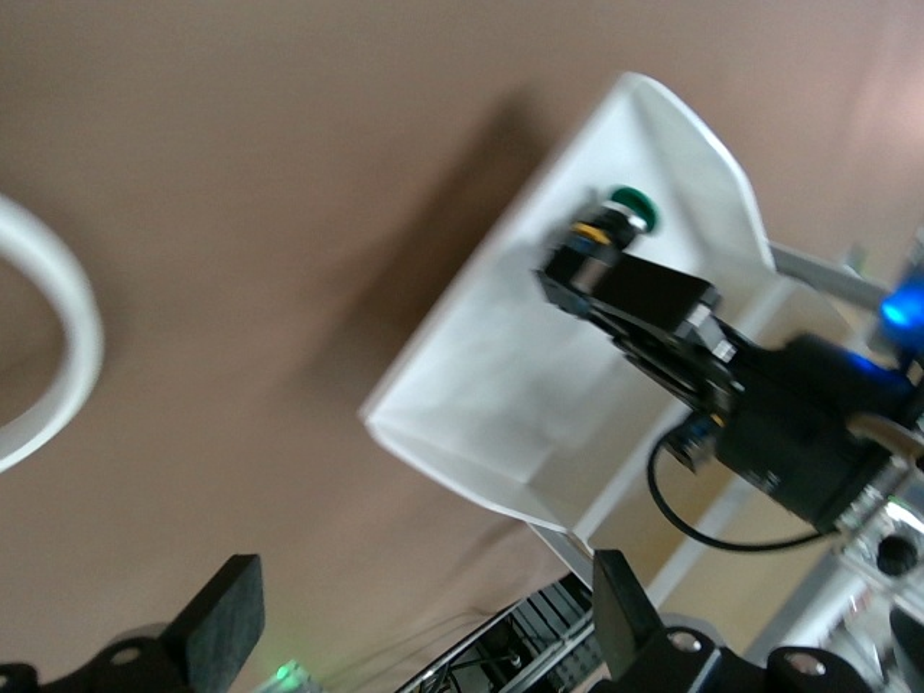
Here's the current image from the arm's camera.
**How far laterally do the gripper fingers have to travel to be aligned with the white curved strip @ <31, 246>?**
Left by 7.3 inches

**Find the distance between the white curved strip @ <31, 246> and the camera.**
9.8 inches

